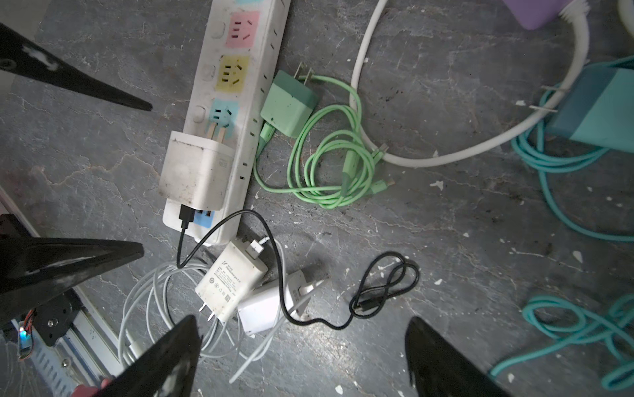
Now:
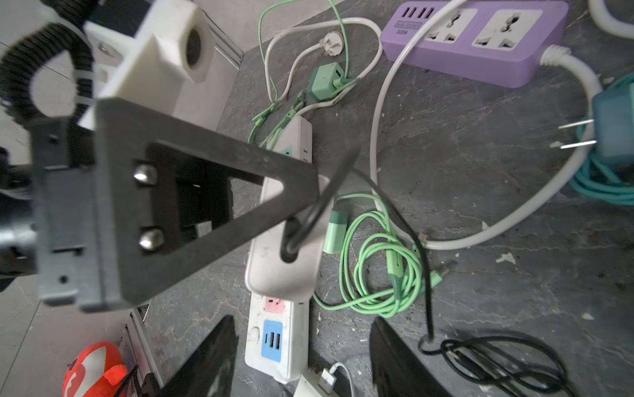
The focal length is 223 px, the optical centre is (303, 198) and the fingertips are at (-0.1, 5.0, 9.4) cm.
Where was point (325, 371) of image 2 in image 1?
[254, 241]
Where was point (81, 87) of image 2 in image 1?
out of view
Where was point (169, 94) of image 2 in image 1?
out of view
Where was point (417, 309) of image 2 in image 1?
[353, 207]
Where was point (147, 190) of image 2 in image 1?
out of view
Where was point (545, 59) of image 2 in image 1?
[566, 10]
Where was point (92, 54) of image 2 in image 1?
out of view
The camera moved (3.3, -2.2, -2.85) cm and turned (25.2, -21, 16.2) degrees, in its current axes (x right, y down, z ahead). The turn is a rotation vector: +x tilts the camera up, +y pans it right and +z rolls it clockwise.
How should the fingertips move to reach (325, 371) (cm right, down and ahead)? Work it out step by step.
In image 1: (254, 241)
Lens distortion: small
Corrected for the turn = (254, 241) rotated by (-25.2, 21, -16.2) degrees = (369, 363)
Parallax in x = 369 - 325 = 44 px
Pixels from centre = 369 - 303 = 66 px
Depth = (focal length * move right - pixels from centre * move ahead) / parallax = (223 * 3.3 - 66 * (-2.85)) / 44 = (735.9 - (-188.1)) / 44 = 924 / 44 = 21.0 cm
Right of the camera ≈ 2.1 cm
Down from the camera ≈ 15.2 cm
Offset = (right, down, depth) - fingertips = (2.1, 15.2, 21.0) - (-0.1, 5.0, 9.4) = (2.2, 10.2, 11.6) cm
Between the fingers? no
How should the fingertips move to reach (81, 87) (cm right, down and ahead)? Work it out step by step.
In image 1: out of view, so can't triangulate
Depth by eye ≈ 11.9 cm
Right of the camera ≈ -11.9 cm
Down from the camera ≈ -5.6 cm
Offset = (right, down, depth) - fingertips = (-11.9, -5.6, 11.9) - (-0.1, 5.0, 9.4) = (-11.8, -10.6, 2.5) cm
Between the fingers? no
